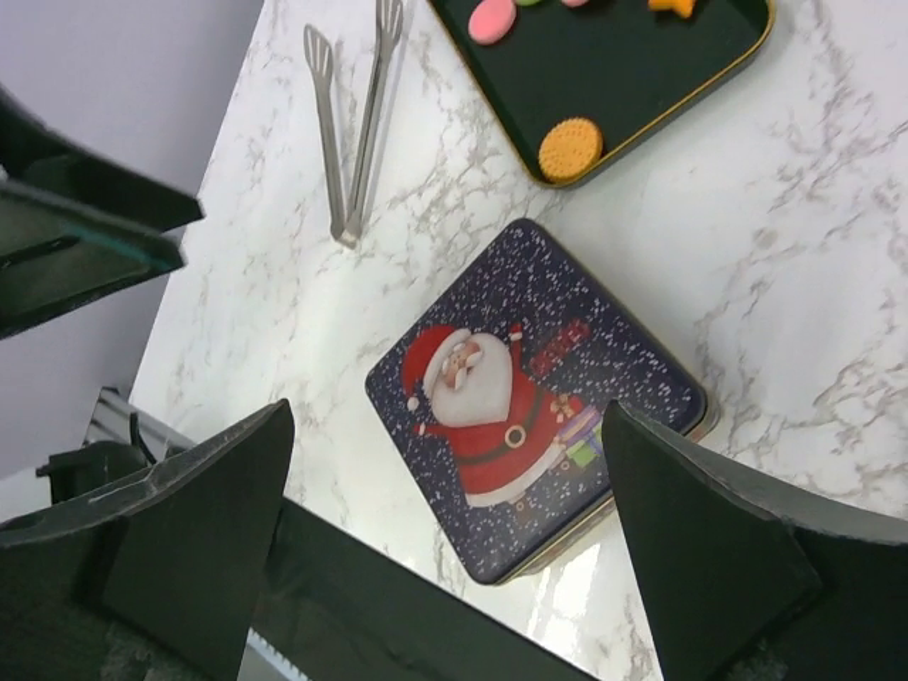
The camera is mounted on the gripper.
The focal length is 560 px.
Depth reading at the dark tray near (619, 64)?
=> It's roughly 0.410 m from the lens.
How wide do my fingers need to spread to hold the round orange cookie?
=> 0.049 m
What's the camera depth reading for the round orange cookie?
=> 0.403 m.
